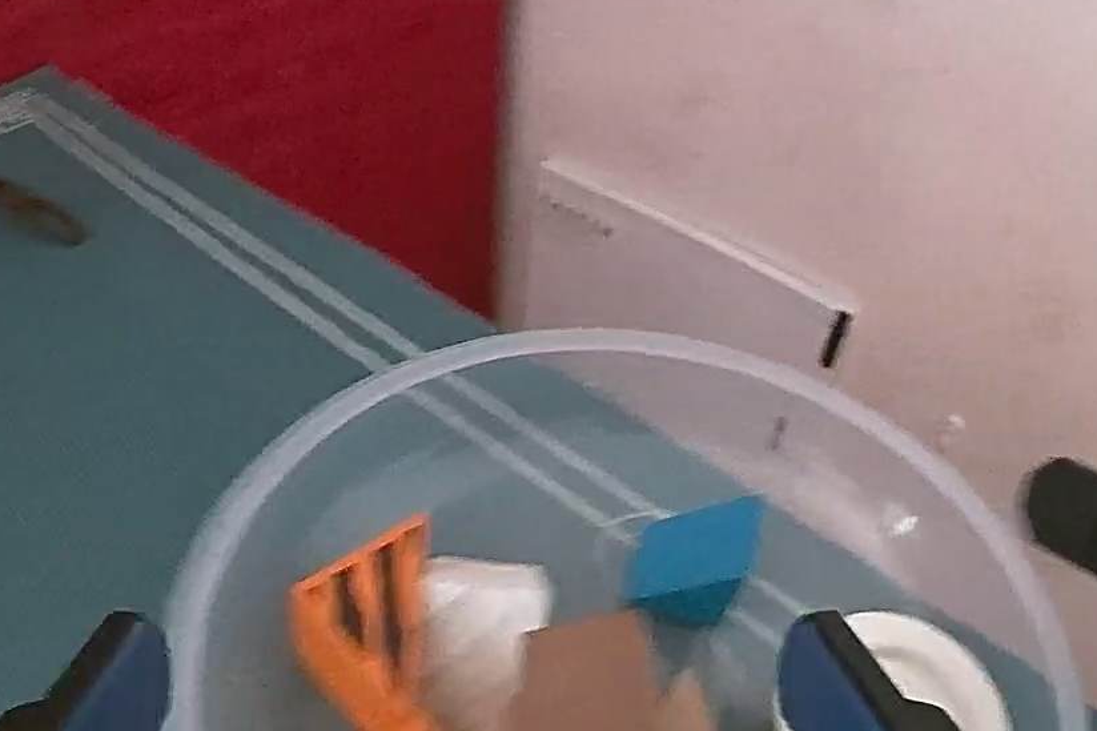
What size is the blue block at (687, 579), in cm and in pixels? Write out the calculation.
True size ≈ 3.4 cm
Edge pixels: (677, 627), (705, 506)
Size in pixels = √((705 - 677)² + (627 - 506)²) = 124 px
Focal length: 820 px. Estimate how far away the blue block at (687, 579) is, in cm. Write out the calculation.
Depth = focal length · true size / size in pixels = 820 · 3.4 / 124 = 22.5 cm
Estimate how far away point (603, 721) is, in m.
0.15
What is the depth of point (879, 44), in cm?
59.0
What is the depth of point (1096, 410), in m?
0.56
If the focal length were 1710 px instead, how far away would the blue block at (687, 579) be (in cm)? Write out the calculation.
Depth = focal length · true size / size in pixels = 1710 · 3.4 / 124 = 46.9 cm
